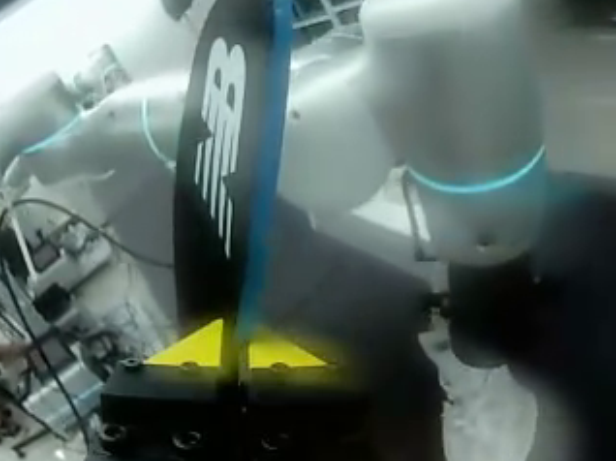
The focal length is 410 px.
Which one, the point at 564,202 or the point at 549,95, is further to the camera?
the point at 549,95

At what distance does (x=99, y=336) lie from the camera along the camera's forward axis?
2.108 meters

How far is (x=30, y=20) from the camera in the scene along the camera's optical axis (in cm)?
317.8

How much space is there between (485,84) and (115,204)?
73.53 inches

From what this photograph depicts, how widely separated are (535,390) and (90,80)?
1.680 m

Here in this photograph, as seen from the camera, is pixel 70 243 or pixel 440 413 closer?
pixel 440 413

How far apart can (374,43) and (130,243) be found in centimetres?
129.7

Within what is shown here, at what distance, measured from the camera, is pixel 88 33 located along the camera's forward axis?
3.562m

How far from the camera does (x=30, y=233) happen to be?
125.64 inches

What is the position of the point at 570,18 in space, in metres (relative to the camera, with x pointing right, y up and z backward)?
(2.405, 1.687, -2.692)

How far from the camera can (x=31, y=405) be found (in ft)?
5.080

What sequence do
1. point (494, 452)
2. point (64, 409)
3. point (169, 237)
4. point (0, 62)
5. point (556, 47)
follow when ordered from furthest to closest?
point (0, 62), point (556, 47), point (64, 409), point (169, 237), point (494, 452)

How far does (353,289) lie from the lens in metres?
0.729

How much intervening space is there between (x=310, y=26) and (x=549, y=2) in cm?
283.3

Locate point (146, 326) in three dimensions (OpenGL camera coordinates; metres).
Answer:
(-0.908, -0.578, -2.193)

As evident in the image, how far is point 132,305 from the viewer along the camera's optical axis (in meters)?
2.438

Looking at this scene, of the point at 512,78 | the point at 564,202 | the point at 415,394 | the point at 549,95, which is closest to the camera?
the point at 512,78

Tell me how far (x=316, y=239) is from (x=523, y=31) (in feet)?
2.406

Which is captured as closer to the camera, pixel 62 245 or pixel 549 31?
pixel 549 31

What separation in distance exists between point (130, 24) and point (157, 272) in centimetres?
389.1

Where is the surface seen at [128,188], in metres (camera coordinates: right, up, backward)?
(-0.872, 0.190, -1.857)

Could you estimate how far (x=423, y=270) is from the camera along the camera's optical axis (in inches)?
25.80

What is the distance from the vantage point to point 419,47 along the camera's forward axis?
185 millimetres
